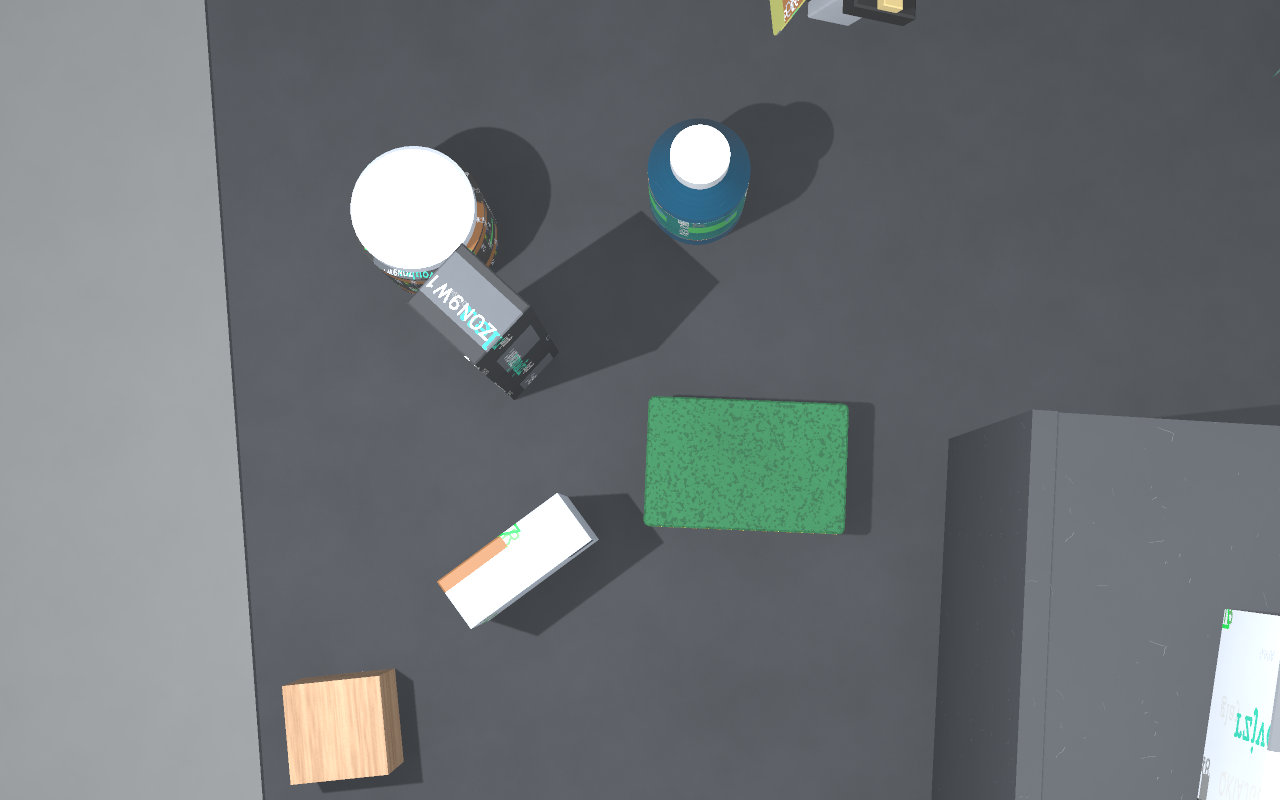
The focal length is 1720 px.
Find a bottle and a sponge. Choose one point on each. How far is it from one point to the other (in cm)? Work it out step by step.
Bottle: at (698, 180), depth ≈ 84.9 cm
Sponge: at (746, 465), depth ≈ 91.8 cm
Offset in the image plane ≈ 14.6 cm
Depth offset = 91.8 - 84.9 = 6.9 cm
Straight-line distance = sqrt(offset in the image plane^2 + depth offset^2) = sqrt(14.6^2 + 6.9^2) = 16.1 cm
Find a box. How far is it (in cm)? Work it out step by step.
Position in the image: (485, 321)
Opposite edges: (460, 351), (514, 292)
Size in the image = sqrt((514 - 460)^2 + (351 - 292)^2) = 80 px
Physical size ≈ 3.5 cm
Depth = focal length * physical size / size in the image = 1720 * 3.5 / 80 = 75.2 cm
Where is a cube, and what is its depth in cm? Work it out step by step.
Position in the image: (342, 726)
Opposite edges: (286, 732), (399, 720)
Size in the image = sqrt((399 - 286)^2 + (732 - 720)^2) = 114 px
Physical size ≈ 6.0 cm
Depth = focal length * physical size / size in the image = 1720 * 6.0 / 114 = 90.5 cm
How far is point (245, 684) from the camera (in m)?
1.545
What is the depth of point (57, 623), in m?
1.552
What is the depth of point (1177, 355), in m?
0.949
